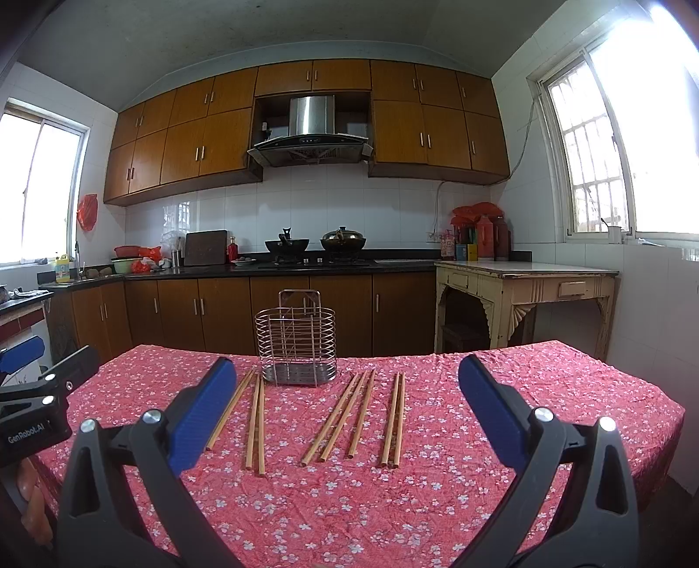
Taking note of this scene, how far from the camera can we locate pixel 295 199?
2078 millimetres

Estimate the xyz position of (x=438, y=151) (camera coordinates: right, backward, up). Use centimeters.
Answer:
(65.5, -170.3, 97.2)

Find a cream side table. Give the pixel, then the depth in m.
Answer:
[524, 284], 0.807 m

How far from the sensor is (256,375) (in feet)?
1.632

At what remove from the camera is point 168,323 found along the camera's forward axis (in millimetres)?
1594

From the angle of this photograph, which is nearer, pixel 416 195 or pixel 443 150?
pixel 443 150

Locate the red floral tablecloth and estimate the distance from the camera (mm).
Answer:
(415, 503), 200 mm

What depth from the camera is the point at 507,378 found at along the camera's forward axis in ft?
1.471

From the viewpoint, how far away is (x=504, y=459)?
0.065 metres

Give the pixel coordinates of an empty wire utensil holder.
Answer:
[298, 339]

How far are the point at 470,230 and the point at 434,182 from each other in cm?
51.7

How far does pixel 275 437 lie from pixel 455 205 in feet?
7.417

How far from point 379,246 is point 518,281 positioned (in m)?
1.414

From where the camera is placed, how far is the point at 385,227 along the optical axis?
2.128m

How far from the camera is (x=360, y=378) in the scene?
49.4 cm

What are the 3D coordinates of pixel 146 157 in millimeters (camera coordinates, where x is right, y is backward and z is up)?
(-1738, -1616, 1099)

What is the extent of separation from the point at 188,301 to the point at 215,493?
167.3 cm

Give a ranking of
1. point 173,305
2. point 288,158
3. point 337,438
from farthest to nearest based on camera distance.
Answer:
1. point 288,158
2. point 173,305
3. point 337,438

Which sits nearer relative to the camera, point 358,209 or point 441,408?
point 441,408

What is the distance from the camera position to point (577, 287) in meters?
0.797
